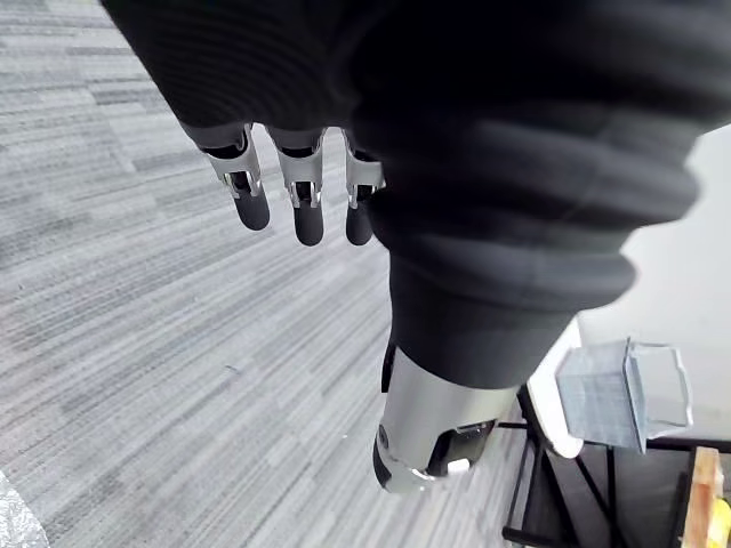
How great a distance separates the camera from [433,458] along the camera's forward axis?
4.37 inches

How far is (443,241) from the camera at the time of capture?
6.2 centimetres

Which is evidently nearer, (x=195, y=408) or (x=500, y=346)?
(x=500, y=346)

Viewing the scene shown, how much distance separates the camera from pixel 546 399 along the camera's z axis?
1062 mm

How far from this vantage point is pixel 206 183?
2.317 ft

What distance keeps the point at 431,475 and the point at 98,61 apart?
83.8cm

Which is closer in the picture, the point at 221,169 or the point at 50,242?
the point at 221,169

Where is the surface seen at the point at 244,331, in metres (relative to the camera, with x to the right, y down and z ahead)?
(-0.268, 0.094, 0.716)

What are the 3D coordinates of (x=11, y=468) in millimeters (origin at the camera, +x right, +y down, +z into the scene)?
(-484, 244, 450)

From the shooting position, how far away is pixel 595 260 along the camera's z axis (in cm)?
6.3

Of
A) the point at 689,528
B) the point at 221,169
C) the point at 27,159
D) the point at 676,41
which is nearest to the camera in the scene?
the point at 676,41

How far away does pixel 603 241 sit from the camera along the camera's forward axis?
0.061 metres

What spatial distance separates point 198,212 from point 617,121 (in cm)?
75.5

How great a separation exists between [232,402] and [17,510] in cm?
31.1

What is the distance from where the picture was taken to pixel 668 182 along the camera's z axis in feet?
0.182

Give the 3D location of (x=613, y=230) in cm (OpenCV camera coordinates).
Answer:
(4.1, -1.0, 5.9)

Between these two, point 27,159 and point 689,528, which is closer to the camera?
point 27,159

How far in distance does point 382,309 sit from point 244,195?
894 millimetres

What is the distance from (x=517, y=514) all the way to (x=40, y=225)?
1.867 m

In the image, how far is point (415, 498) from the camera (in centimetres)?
101.1

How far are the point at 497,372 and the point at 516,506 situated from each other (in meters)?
1.822

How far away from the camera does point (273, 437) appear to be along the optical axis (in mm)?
719

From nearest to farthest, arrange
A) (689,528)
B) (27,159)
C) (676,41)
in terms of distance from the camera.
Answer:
(676,41) → (27,159) → (689,528)
